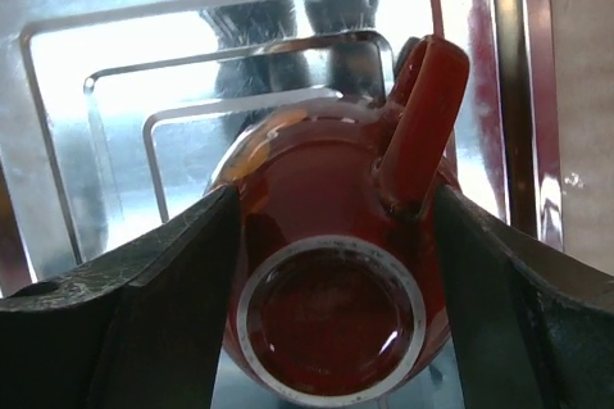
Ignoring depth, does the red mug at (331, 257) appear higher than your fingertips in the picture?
No.
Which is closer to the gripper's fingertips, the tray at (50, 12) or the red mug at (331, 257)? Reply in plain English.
Looking at the tray at (50, 12) and the red mug at (331, 257), the one closer to the robot's fingers is the red mug.
